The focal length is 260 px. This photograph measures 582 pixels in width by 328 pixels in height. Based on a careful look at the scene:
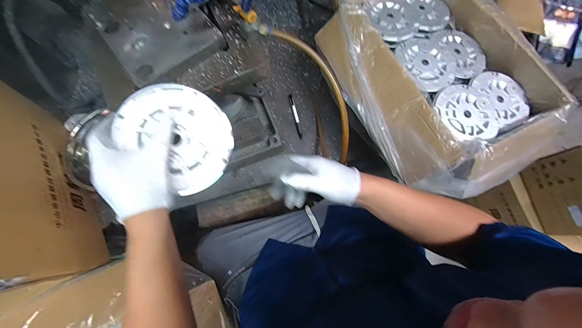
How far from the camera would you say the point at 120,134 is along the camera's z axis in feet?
1.045

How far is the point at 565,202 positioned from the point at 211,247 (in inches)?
39.94

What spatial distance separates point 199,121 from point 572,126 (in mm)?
1932

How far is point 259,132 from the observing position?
2.126ft

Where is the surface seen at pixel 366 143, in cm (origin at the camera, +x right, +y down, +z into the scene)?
(18.2, -5.0, 62.3)

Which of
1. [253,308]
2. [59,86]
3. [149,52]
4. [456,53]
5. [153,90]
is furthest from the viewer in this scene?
[59,86]

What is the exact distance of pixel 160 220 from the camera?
12.01 inches

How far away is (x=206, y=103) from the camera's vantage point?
345 mm

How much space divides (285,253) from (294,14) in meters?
0.743

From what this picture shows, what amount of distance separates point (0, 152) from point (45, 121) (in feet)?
0.640

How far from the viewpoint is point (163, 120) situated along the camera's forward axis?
1.094 feet

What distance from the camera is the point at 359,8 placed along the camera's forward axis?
56.8 centimetres

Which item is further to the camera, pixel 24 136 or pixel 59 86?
pixel 59 86

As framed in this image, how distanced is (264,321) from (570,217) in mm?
912

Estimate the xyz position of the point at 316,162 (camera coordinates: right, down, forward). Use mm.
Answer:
(38, -3, 390)

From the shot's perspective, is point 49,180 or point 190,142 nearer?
point 190,142

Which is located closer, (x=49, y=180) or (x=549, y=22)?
(x=49, y=180)

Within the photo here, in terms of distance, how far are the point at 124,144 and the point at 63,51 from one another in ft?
2.737

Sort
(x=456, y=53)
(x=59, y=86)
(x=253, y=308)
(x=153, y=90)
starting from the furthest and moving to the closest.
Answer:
1. (x=59, y=86)
2. (x=456, y=53)
3. (x=253, y=308)
4. (x=153, y=90)

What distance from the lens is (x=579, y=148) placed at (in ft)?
2.310

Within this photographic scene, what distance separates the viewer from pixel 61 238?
52.8cm

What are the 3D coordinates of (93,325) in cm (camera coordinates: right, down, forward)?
(-36.7, 30.1, 48.1)

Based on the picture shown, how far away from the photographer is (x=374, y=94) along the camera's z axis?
22.03 inches
